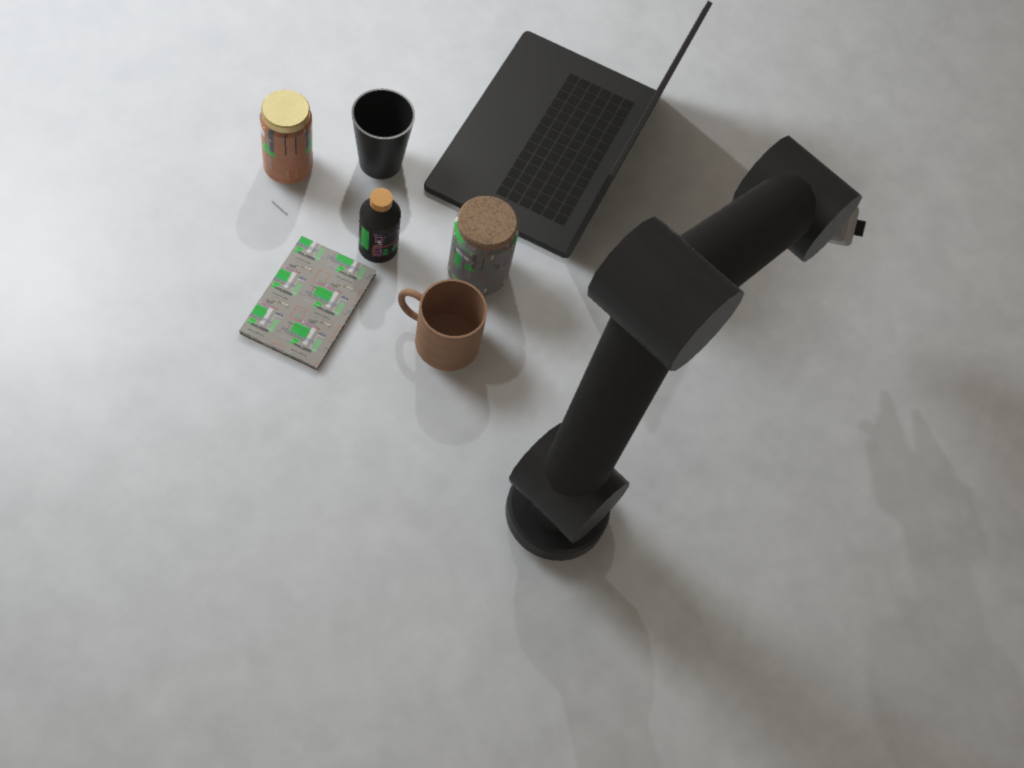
camera to the mug near <450, 318> distance pls
(in feet)
Answer: 5.9
What distance is the book near <308, 303> from the camera at? (in feet)
Answer: 5.8
Check whether the distance from the camera to the bottle near <379, 227> exceeds 10 ft. Return a boolean.
Answer: false
Which one is less deep in the scene, the spot at pixel <145, 253> or the spot at pixel <557, 441>?
Answer: spot at pixel <557, 441>
I'm wondering how far the book near <308, 303> is from the bottle near <379, 227>. (in feet)
Answer: 0.5
